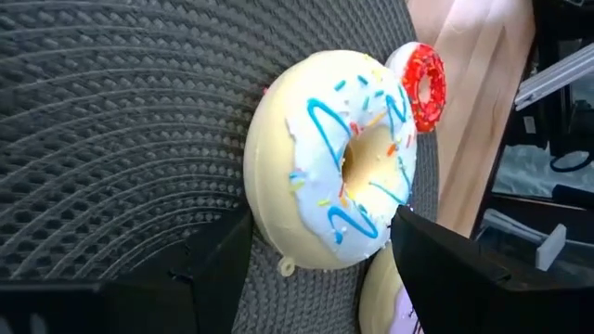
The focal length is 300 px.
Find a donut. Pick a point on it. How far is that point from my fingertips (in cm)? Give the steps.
Where the fingertips would meet: pixel (327, 222), depth: about 11.0 cm
Donut: pixel (330, 153), depth: about 10.0 cm
Ahead = object depth - fingertip depth = 10.0 - 11.0 = -1.0 cm
Right of the fingertips: about 0.0 cm
Down from the fingertips: about -2.4 cm
Distance = sqrt(ahead^2 + right^2 + down^2) = sqrt((-1.0)^2 + 0.0^2 + (-2.4)^2) = 2.6 cm
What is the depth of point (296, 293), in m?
0.139
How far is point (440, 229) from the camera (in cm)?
8.4
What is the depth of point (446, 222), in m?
0.262
